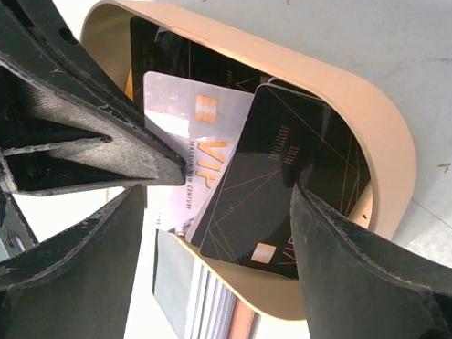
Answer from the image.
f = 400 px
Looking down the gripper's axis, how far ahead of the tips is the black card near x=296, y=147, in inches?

0.7 inches

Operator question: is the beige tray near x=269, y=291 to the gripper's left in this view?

nope

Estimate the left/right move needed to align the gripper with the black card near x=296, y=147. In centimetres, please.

right 3.2 centimetres

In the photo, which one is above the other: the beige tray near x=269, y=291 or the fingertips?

the fingertips

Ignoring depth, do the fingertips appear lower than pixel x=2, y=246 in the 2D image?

nope

